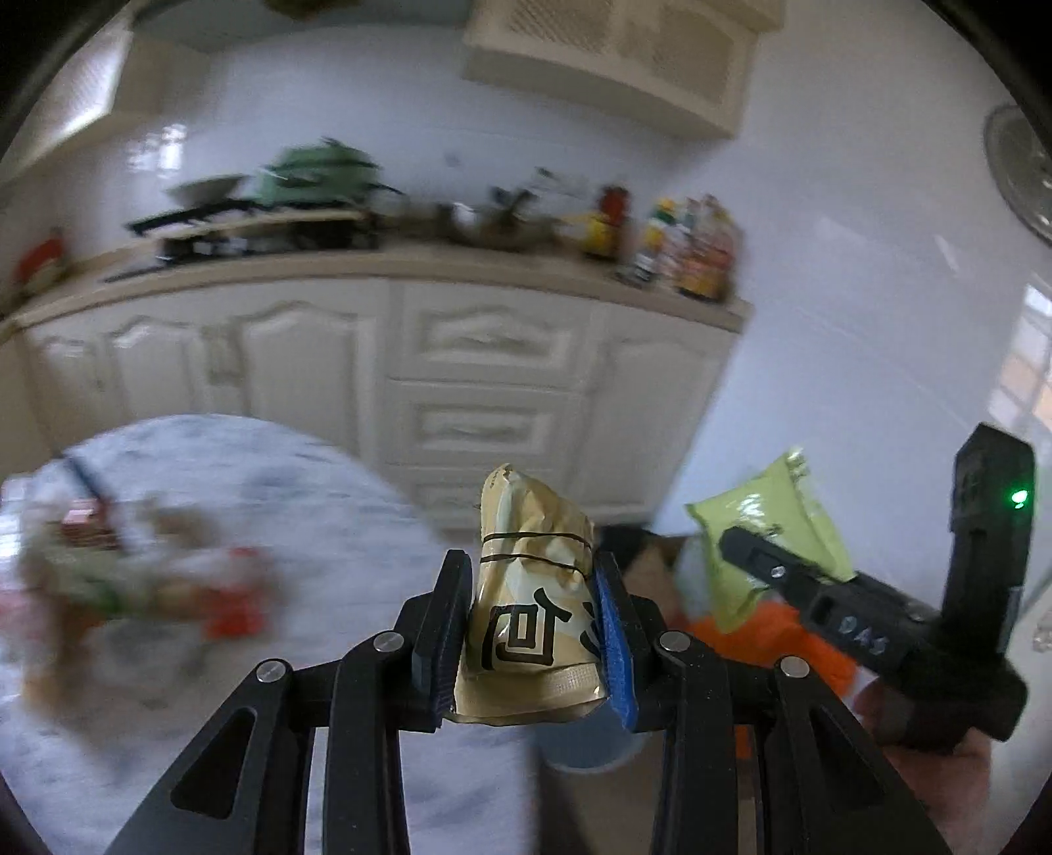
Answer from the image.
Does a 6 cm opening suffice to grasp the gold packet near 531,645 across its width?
Yes
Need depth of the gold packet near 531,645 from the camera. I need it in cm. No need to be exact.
9
